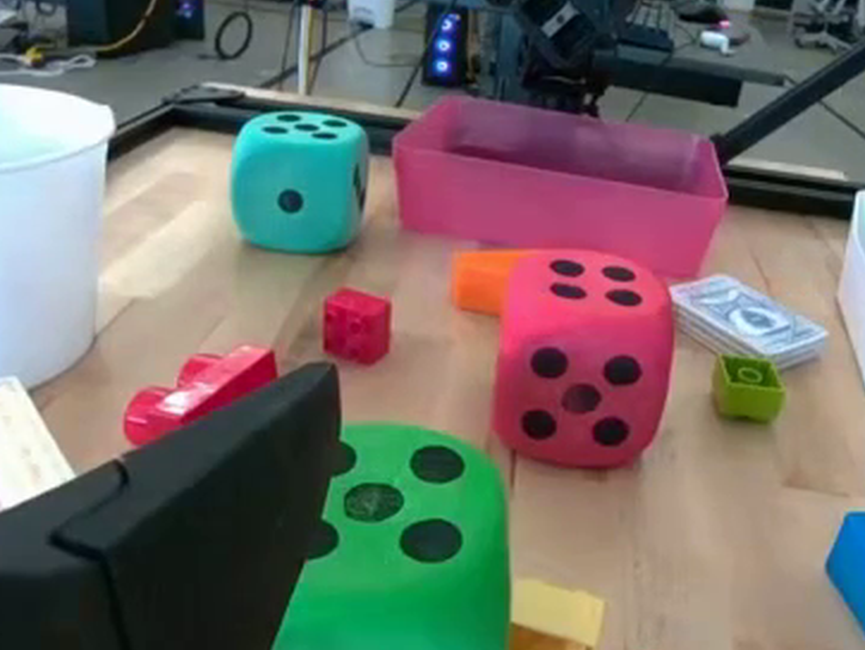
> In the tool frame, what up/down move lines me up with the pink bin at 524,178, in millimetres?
Shift 81 mm down.
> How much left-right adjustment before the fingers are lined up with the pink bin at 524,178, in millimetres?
About 26 mm left, I think.
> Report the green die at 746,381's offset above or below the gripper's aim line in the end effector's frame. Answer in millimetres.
It's 152 mm down in the gripper's frame.
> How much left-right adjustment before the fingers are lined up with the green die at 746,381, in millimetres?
About 99 mm right, I think.
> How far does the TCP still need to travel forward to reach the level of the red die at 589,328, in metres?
About 0.212 m along the axis.
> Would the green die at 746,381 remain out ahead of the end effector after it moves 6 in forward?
Yep
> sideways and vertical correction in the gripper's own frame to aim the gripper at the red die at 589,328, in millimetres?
Go 9 mm right and 90 mm down.
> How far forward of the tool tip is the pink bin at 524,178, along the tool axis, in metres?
Looks like 0.440 m.
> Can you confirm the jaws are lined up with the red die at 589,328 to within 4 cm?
Nope
